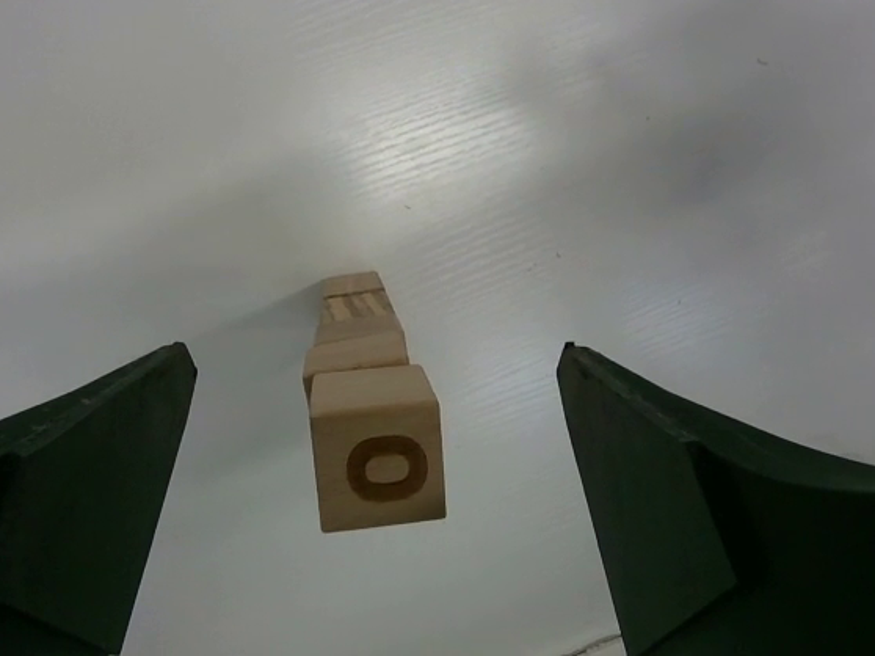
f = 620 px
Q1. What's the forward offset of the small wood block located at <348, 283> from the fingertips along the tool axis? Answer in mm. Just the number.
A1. 118

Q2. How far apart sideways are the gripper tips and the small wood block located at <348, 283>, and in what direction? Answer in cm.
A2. left by 1.9

